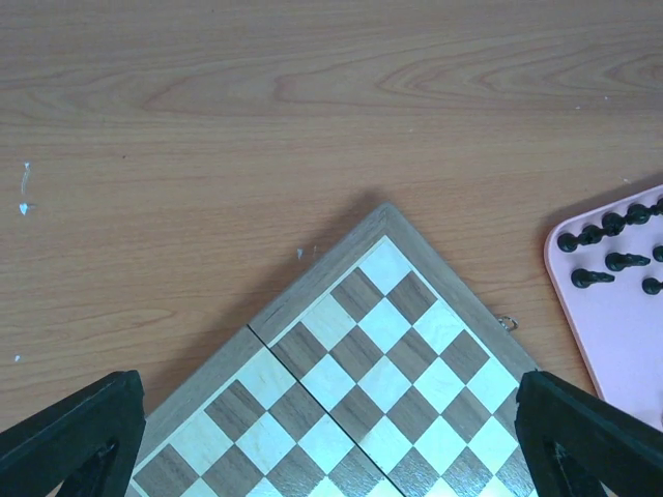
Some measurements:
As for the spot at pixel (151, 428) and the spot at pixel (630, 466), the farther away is the spot at pixel (151, 428).
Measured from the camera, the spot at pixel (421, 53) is 368 mm away.
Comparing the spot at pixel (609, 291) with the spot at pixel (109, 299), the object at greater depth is the spot at pixel (609, 291).
